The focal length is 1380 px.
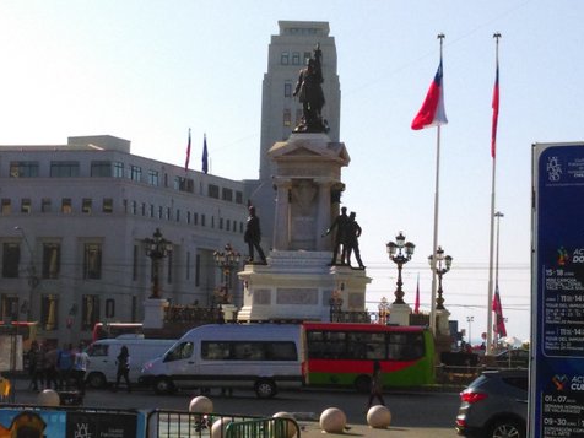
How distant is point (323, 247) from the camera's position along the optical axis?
5852 cm

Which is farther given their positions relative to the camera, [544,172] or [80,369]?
[80,369]

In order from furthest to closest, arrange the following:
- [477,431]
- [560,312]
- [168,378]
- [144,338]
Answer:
1. [144,338]
2. [168,378]
3. [477,431]
4. [560,312]

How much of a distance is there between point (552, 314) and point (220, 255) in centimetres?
5849

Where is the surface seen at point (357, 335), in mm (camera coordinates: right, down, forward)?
(2315, 4111, 48735)

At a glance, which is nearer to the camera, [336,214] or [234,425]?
[234,425]

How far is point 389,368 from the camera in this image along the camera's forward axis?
160ft

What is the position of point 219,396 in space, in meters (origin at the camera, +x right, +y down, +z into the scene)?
(-2.35, 5.72, 44.58)

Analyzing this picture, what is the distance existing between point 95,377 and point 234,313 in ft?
55.8

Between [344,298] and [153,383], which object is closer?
[153,383]

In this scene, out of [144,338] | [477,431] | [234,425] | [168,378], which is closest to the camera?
[234,425]

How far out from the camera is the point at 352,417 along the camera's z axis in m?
34.5

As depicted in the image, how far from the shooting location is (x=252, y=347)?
44.0 meters

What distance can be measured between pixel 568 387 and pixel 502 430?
11763mm

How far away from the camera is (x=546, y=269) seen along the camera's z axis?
10.9 metres

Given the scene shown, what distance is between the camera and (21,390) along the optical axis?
48.0 metres

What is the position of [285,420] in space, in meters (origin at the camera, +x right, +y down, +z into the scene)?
(-0.09, 2.59, 17.81)

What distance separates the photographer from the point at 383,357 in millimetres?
49053

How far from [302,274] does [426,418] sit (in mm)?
23154

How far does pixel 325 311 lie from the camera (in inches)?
2231

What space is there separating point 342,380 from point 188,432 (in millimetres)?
28868

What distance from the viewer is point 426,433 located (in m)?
29.1

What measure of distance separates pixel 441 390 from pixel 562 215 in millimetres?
39963
